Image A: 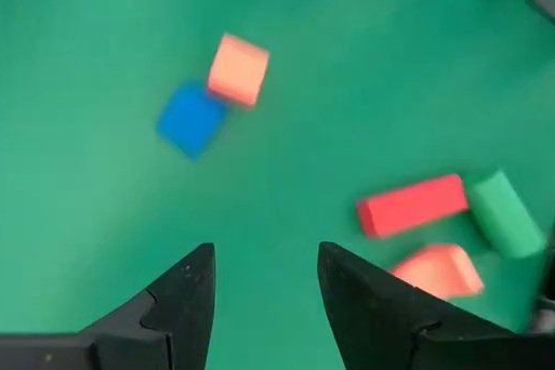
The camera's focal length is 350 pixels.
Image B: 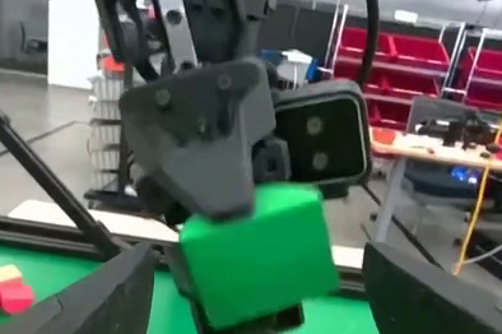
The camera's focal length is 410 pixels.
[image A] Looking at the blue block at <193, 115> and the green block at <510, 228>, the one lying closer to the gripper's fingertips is the blue block.
